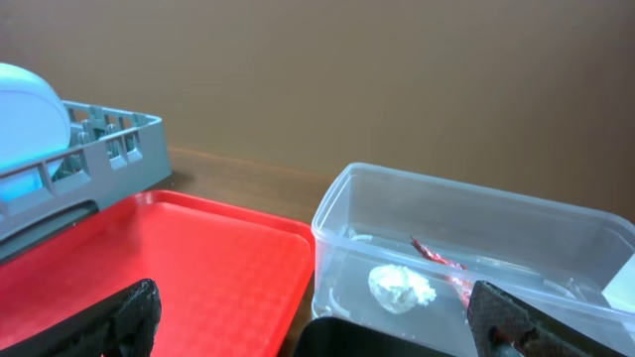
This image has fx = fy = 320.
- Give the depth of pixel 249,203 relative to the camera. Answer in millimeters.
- approx. 513 millimeters
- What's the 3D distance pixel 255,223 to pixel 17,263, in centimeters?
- approx. 25.9 centimeters
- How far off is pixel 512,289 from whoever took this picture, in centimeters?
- approx. 23.7 centimeters
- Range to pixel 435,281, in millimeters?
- approx. 254 millimeters
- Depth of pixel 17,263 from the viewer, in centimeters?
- approx. 33.3 centimeters
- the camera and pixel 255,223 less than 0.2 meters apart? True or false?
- false
